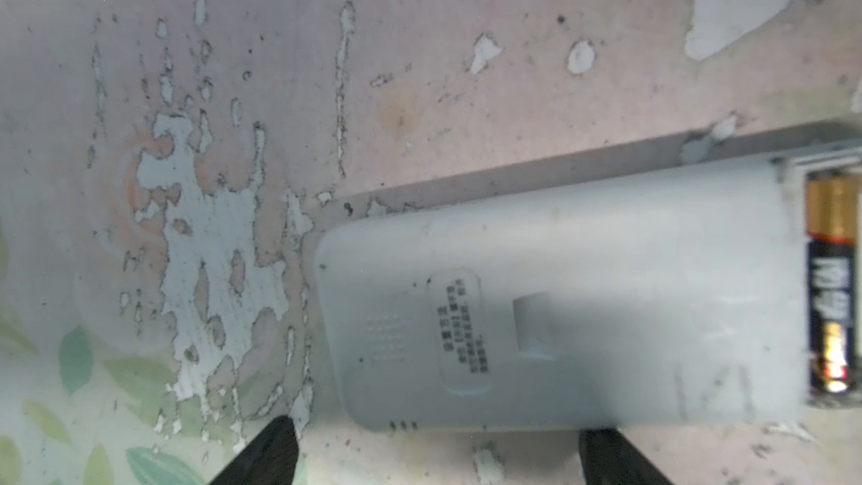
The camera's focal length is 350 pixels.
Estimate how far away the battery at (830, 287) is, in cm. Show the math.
Physical size ≈ 4.3 cm
Endpoints: (829, 393), (833, 173)
Apparent size = sqrt((833 - 829)^2 + (393 - 173)^2) = 220 px
Distance from the camera = focal length * physical size / apparent size = 350 * 4.3 / 220 = 6.8 cm
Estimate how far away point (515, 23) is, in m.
0.085
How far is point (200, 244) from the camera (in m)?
0.112
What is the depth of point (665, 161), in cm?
8.4
